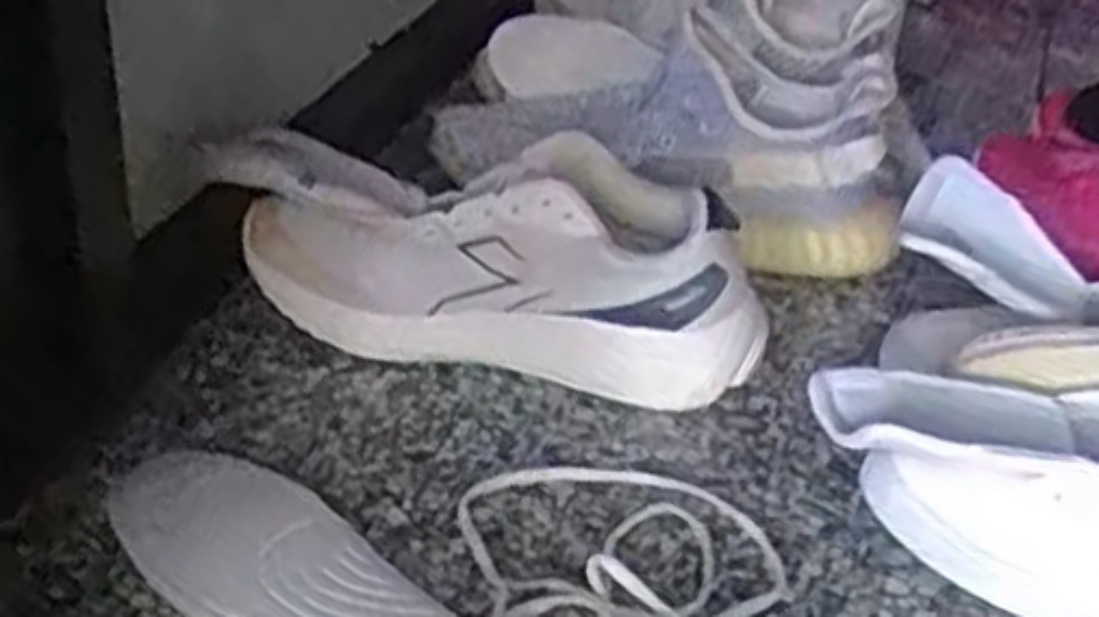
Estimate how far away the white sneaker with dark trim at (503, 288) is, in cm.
75.5
